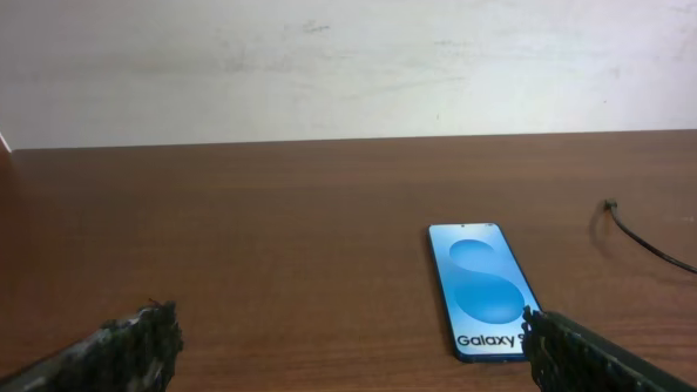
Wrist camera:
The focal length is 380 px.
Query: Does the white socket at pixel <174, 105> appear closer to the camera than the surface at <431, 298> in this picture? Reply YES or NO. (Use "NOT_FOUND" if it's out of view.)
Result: NOT_FOUND
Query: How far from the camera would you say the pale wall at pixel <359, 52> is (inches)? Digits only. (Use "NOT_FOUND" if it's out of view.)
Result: 21.9
